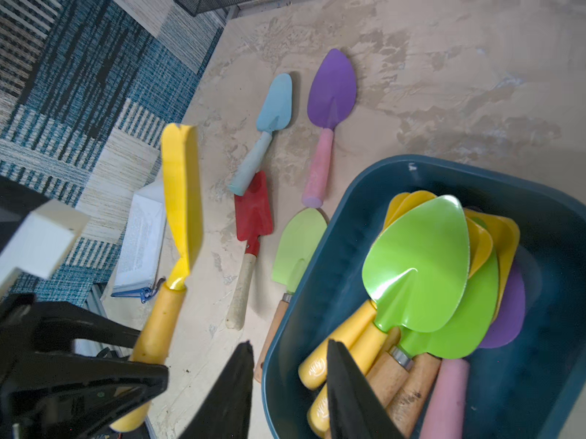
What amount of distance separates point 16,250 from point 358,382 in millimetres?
159

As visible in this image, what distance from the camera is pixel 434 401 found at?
0.186 metres

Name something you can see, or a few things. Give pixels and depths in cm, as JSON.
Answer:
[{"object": "light-green shovel", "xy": [300, 243], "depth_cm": 31.3}, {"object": "dark teal storage box", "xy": [568, 265], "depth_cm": 16.9}]

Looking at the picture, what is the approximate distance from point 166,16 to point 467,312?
75.6cm

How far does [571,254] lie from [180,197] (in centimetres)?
24.2

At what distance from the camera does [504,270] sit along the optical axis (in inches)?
6.88

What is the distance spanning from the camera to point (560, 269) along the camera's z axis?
0.583ft

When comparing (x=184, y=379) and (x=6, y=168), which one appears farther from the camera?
(x=6, y=168)

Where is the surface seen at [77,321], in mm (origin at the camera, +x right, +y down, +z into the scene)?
(-137, 60, 154)

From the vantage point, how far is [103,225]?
23.99 inches

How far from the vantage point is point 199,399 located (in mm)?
346

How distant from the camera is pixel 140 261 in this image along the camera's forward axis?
1.728ft

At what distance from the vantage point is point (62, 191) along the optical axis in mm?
531

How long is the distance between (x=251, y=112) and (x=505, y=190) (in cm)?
39.0

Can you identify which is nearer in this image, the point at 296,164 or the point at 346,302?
the point at 346,302

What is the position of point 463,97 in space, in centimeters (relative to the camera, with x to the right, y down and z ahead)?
(17.5, -11.7, 25.7)

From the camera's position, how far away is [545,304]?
0.600ft

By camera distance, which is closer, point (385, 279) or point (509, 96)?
point (385, 279)
